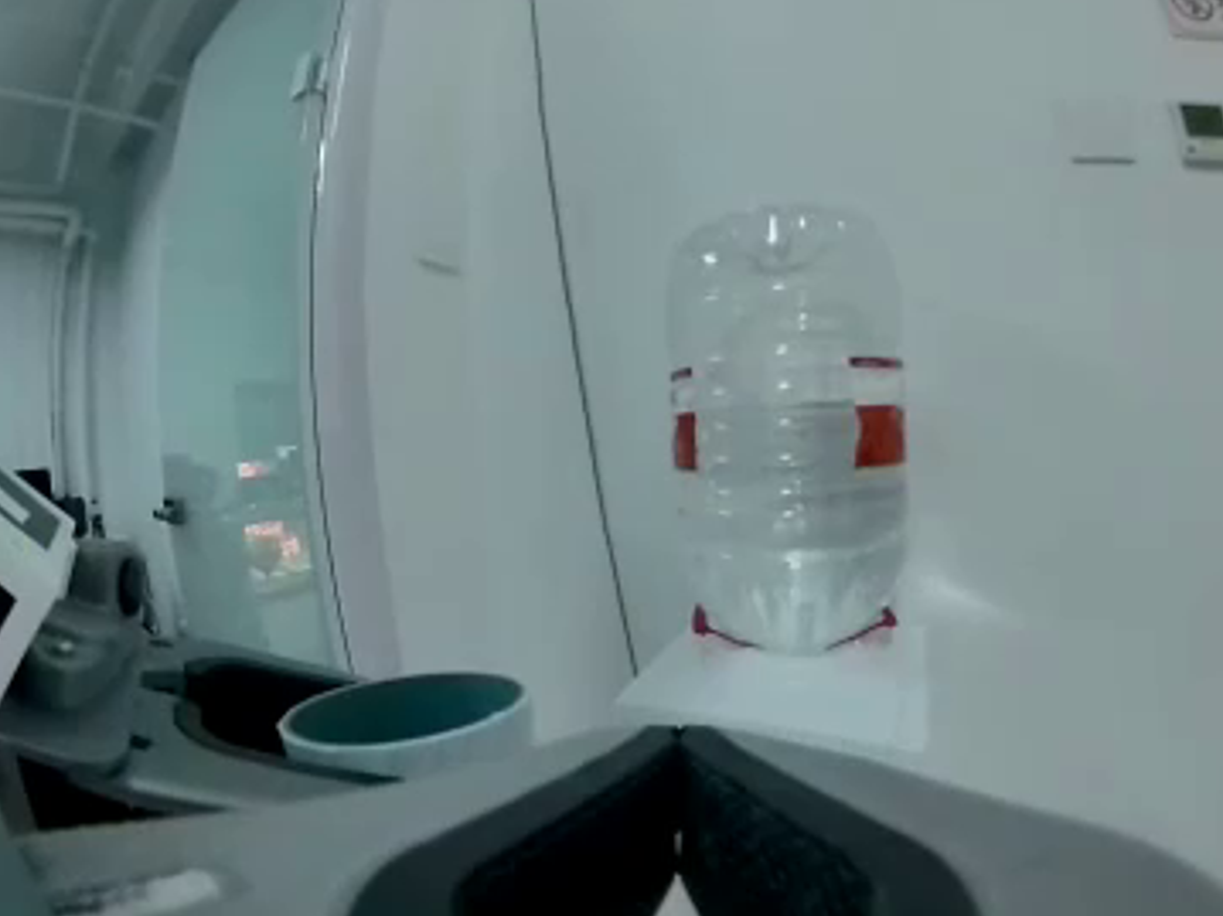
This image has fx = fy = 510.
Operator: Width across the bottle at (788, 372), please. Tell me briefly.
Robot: 216 millimetres or so.
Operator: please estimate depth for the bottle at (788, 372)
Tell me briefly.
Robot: Maybe 449 millimetres.
